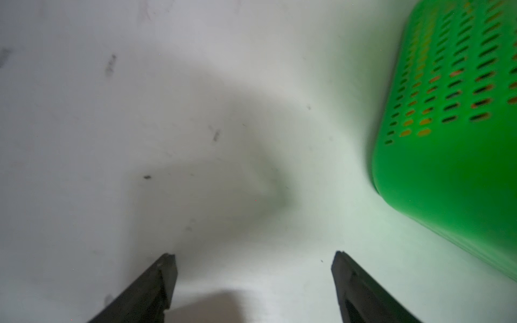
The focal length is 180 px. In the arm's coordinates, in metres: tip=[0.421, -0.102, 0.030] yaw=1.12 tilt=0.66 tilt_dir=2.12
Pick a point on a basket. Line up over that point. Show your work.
Basket: at (444, 163)
Going straight down, the gripper lands at: (244, 247)
Offset right in the picture: about 0.091 m
Offset up in the picture: about 0.047 m
Picture right, in the arm's axes = (cos(yaw), sin(yaw)) = (cos(1.12), sin(1.12)) = (0.436, 0.900)
Picture up, in the arm's axes = (-sin(yaw), cos(yaw)) = (-0.900, 0.436)
Move = offset right * picture right + offset up * picture up = 0.091 * (0.436, 0.900) + 0.047 * (-0.900, 0.436) = (-0.003, 0.102) m
New position = tip + move = (0.421, -0.102) + (-0.003, 0.102) = (0.418, 0.000) m
Length of the move = sqrt((-0.003)^2 + 0.102^2) = 0.102 m
Lined up before moving (within 0.02 m)? 0.102 >= 0.02, so no
